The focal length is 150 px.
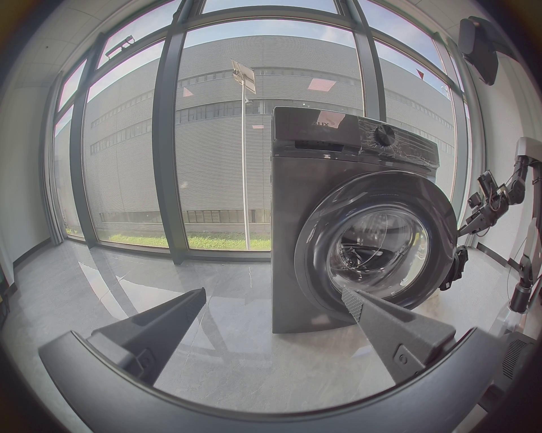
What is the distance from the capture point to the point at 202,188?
0.997 metres

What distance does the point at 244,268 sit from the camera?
1029 millimetres

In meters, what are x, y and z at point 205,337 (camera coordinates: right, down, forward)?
(-0.299, 0.556, 0.515)

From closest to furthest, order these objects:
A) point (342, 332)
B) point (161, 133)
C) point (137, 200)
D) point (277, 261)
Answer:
point (277, 261)
point (342, 332)
point (161, 133)
point (137, 200)

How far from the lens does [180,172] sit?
957mm

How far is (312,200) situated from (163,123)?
1082 millimetres

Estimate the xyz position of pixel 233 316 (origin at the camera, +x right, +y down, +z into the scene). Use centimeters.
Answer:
(-19.2, 51.1, 64.9)

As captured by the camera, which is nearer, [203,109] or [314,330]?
[314,330]

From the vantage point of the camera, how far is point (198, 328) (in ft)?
1.817

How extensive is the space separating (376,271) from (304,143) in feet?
1.669

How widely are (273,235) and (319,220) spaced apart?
12.6 cm

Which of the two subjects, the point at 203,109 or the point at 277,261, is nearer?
the point at 277,261

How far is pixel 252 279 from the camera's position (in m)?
0.922

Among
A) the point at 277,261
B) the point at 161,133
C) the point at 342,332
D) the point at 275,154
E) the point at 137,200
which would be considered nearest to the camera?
the point at 275,154

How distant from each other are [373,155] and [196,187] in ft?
3.456

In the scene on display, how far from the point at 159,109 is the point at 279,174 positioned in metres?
1.013

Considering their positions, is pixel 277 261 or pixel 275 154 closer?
pixel 275 154

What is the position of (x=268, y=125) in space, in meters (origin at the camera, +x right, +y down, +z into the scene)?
(-0.013, -0.595, 0.861)

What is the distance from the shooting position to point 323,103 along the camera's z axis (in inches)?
31.97

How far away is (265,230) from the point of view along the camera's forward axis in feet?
3.594

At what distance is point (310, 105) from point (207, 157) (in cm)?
79.1

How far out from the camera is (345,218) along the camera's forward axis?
339 mm

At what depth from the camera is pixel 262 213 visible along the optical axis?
1.054 meters
